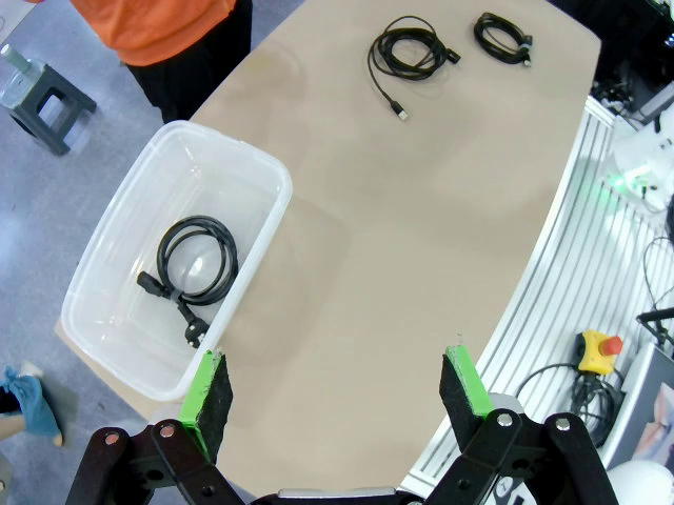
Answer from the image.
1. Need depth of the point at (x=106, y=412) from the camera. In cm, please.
About 131.8 centimetres from the camera.
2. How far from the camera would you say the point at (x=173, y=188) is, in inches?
The camera is 21.1 inches from the point at (x=173, y=188).
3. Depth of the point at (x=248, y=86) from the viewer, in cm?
The point at (x=248, y=86) sits about 60.9 centimetres away.
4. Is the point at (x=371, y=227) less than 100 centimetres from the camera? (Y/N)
Y.
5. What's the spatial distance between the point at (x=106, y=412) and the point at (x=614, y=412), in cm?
That's roughly 173.9 centimetres.
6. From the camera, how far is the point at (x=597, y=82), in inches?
About 68.9 inches.
